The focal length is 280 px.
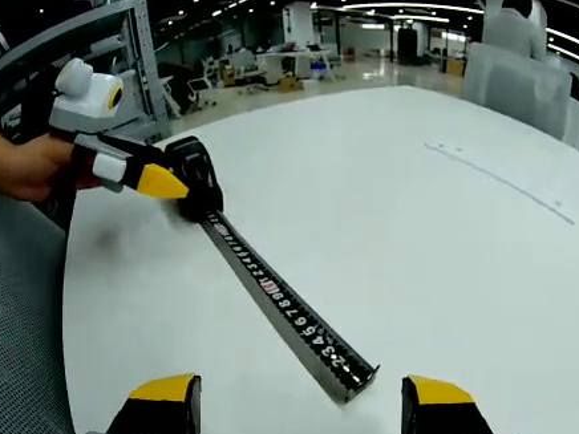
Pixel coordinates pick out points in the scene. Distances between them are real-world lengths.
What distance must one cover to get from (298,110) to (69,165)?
562 millimetres

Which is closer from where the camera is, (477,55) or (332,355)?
(332,355)

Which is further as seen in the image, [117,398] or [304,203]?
[304,203]

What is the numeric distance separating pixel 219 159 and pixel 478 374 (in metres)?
0.459

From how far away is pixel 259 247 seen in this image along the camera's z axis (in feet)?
0.860

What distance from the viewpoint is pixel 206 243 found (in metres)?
0.279

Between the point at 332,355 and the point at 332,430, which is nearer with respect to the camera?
the point at 332,430

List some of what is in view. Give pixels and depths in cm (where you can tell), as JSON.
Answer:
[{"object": "hook", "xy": [356, 381], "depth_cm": 13.7}, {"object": "case", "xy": [191, 187]}, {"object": "blade", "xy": [274, 288], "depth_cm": 20.7}]

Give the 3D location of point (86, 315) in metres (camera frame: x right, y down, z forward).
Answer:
(-0.198, 0.090, 0.208)

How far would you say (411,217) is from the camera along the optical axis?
0.262 meters

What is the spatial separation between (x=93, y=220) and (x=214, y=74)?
17.710 feet

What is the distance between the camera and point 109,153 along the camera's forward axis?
0.213 metres

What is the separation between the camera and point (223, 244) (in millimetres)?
265

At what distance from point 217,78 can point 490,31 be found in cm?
485.0

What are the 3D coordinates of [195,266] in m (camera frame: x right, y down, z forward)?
(-0.087, 0.044, 0.248)

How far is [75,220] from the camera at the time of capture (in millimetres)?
380

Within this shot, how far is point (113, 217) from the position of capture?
1.194 feet

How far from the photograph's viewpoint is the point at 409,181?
32.0 centimetres
